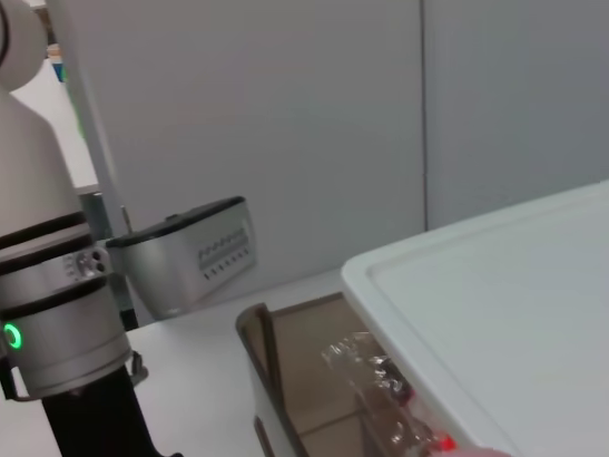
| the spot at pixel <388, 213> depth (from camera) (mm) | 932 |
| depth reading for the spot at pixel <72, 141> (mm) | 1317 |
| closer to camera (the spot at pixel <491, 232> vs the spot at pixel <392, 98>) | spot at pixel <491, 232> |
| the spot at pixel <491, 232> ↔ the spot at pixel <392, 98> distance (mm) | 460 |
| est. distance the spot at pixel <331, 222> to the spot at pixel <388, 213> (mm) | 84 |
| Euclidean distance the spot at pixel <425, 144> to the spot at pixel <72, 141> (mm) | 730 |
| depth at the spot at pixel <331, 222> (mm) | 904 |
